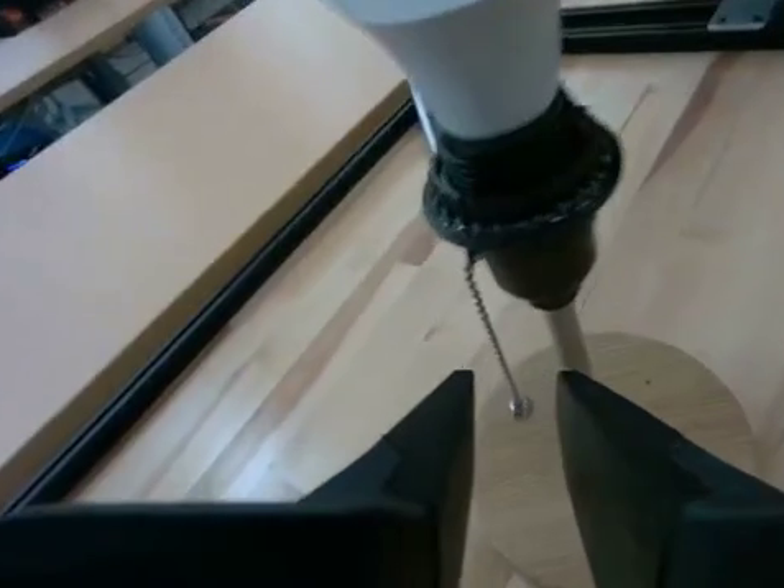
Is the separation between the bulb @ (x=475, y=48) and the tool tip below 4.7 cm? No.
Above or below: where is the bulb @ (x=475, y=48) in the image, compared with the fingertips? Above.
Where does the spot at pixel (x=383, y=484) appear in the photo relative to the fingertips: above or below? Below.
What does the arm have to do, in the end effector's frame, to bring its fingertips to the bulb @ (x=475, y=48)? Left 0.9 cm, then up 6.7 cm, then forward 2.6 cm.
